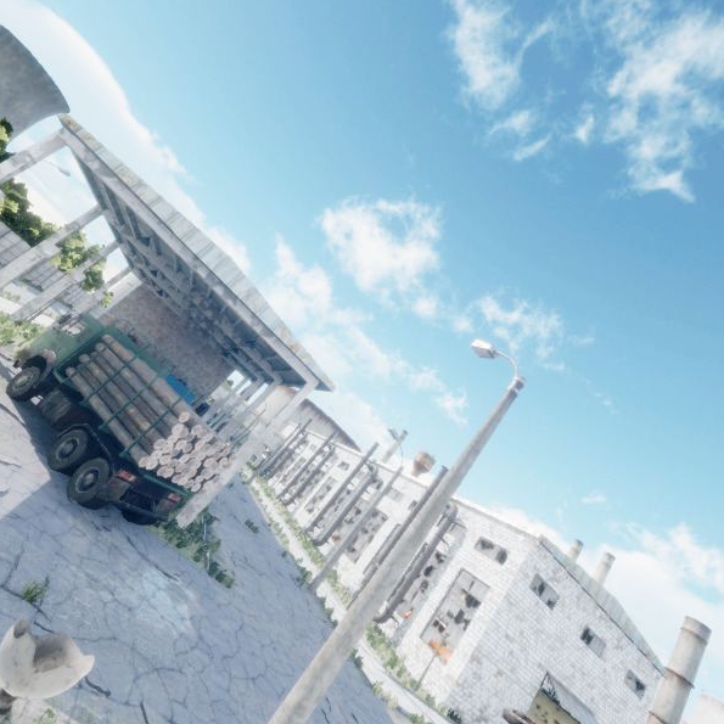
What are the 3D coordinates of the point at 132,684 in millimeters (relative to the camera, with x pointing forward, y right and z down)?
(6886, -3946, 5551)

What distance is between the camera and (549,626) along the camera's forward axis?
25.2 m

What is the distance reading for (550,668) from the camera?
2510cm

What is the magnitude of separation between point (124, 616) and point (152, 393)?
20.4 feet

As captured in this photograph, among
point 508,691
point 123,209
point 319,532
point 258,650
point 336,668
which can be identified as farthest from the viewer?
point 319,532

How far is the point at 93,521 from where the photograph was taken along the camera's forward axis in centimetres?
1056

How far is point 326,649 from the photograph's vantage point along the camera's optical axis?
261 inches

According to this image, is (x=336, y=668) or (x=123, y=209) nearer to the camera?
(x=336, y=668)

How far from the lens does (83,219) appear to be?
803 inches

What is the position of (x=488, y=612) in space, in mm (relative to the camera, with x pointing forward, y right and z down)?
(23564, 7685, 15184)

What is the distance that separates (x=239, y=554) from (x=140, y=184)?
1635 cm

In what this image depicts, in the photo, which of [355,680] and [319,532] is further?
[319,532]

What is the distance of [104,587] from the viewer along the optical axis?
8638mm

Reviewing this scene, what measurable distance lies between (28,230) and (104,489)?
56087 mm

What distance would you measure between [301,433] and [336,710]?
61.9 meters

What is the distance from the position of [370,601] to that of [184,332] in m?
32.8

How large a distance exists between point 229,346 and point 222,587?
1838 cm

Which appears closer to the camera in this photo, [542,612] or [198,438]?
[198,438]

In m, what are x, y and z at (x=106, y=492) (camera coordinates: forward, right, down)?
(10.77, -6.89, 3.52)

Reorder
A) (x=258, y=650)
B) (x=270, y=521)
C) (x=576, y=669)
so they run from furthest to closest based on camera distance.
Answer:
(x=270, y=521), (x=576, y=669), (x=258, y=650)

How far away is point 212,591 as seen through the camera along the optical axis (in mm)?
12626

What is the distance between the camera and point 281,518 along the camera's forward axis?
1618 inches

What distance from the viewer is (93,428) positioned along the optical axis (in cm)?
1213
